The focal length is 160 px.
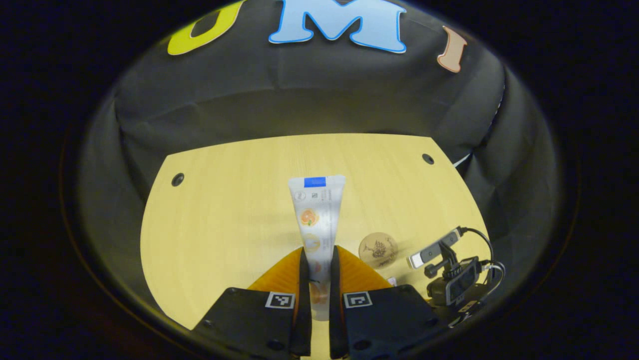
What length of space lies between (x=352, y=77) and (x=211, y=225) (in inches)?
24.55

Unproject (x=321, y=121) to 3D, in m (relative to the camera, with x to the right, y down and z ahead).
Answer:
(0.007, -0.239, 0.518)

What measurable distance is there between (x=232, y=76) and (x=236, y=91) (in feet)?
0.211

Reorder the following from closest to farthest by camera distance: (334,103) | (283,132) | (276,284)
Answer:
1. (276,284)
2. (334,103)
3. (283,132)

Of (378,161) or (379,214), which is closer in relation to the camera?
(379,214)

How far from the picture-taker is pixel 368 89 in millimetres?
415

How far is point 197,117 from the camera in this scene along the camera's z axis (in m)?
0.418

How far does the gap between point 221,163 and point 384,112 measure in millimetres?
607

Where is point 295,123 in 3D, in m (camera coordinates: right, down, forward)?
(-0.084, -0.229, 0.516)

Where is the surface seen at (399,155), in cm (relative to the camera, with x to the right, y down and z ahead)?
(30.0, -11.2, 53.2)

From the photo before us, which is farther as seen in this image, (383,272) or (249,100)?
(249,100)

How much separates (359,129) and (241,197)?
0.483 meters

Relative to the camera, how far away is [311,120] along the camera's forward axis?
1.677 ft

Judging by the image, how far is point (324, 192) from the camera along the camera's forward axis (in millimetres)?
120

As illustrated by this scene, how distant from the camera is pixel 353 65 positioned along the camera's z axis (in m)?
0.343

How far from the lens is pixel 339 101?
455 millimetres

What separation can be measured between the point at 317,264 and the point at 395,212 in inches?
13.60

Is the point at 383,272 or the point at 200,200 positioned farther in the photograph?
the point at 200,200

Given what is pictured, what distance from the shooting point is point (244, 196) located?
15.50 inches

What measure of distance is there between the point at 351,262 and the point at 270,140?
1.732ft

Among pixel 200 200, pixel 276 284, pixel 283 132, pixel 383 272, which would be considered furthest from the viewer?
pixel 283 132

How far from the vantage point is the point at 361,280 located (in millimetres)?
86

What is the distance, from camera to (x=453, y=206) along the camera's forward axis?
0.401m
